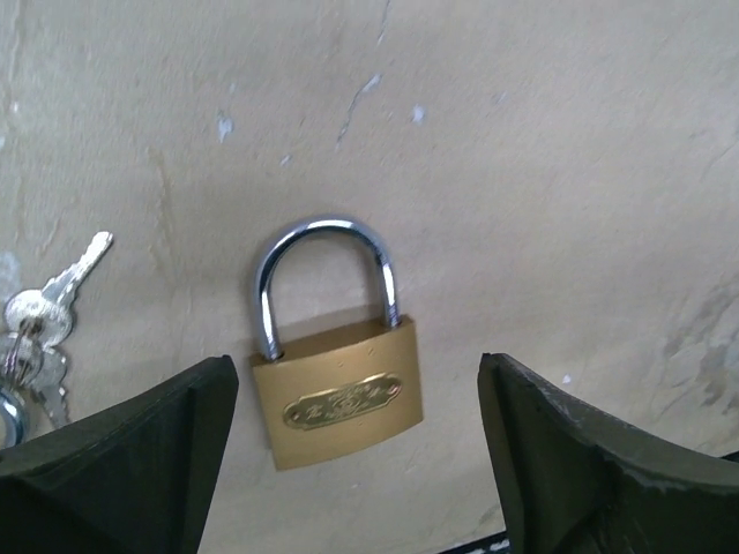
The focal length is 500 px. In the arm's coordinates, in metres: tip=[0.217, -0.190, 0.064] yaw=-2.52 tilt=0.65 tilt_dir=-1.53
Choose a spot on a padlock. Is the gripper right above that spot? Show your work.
Padlock: at (338, 386)
Where the gripper would land: (311, 306)
Gap right in the image ≈ 0.006 m
Gap up in the image ≈ -0.029 m
Image right, in the arm's axes = (cos(yaw), sin(yaw)) = (cos(-2.52), sin(-2.52)) = (-0.813, -0.582)
Image up, in the arm's axes = (-sin(yaw), cos(yaw)) = (0.582, -0.813)
Move = gap right · image right + gap up · image up = 0.006 · (-0.813, -0.582) + (-0.029) · (0.582, -0.813) = (-0.022, 0.020) m
New position = tip + move = (0.217, -0.190) + (-0.022, 0.020) = (0.195, -0.170) m
Length of the move = √((-0.022)² + 0.020²) = 0.030 m
Lined up (within 0.02 m)? 0.030 ≥ 0.02, so no
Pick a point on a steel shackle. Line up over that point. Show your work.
Steel shackle: at (325, 224)
Where the gripper would land: (311, 306)
Gap right in the image ≈ 0.005 m
Gap up in the image ≈ 0.033 m
Image right, in the arm's axes = (cos(yaw), sin(yaw)) = (cos(-2.52), sin(-2.52)) = (-0.813, -0.582)
Image up, in the arm's axes = (-sin(yaw), cos(yaw)) = (0.582, -0.813)
Move = gap right · image right + gap up · image up = 0.005 · (-0.813, -0.582) + 0.033 · (0.582, -0.813) = (0.015, -0.030) m
New position = tip + move = (0.217, -0.190) + (0.015, -0.030) = (0.232, -0.220) m
Length of the move = √(0.015² + (-0.030)²) = 0.034 m
Lined up before the move (within 0.02 m)? 0.034 ≥ 0.02, so no
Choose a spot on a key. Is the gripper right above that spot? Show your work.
Key: at (42, 305)
Where the gripper would land: (311, 306)
Gap right in the image ≈ -0.089 m
Gap up in the image ≈ 0.012 m
Image right, in the arm's axes = (cos(yaw), sin(yaw)) = (cos(-2.52), sin(-2.52)) = (-0.813, -0.582)
Image up, in the arm's axes = (-sin(yaw), cos(yaw)) = (0.582, -0.813)
Move = gap right · image right + gap up · image up = -0.089 · (-0.813, -0.582) + 0.012 · (0.582, -0.813) = (0.079, 0.042) m
New position = tip + move = (0.217, -0.190) + (0.079, 0.042) = (0.296, -0.148) m
Length of the move = √(0.079² + 0.042²) = 0.089 m
Lined up (within 0.02 m)? 0.089 ≥ 0.02, so no
